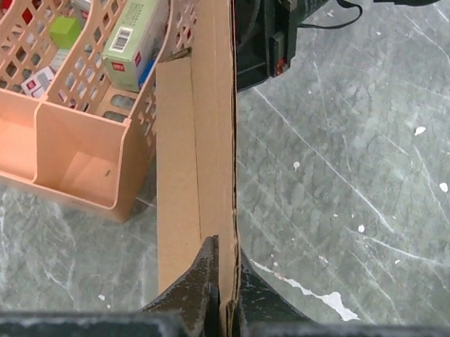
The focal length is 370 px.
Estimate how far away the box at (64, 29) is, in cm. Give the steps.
Actual span ≈ 3.6 cm
Endpoints: (56, 45), (72, 18)
Span in the image = √((72 - 56)² + (45 - 18)²) = 31 px
Depth = focal length · actual span / span in the image = 370 · 3.6 / 31 = 43.0 cm
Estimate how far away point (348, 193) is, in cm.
39.3
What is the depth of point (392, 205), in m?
0.389
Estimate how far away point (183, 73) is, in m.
0.277
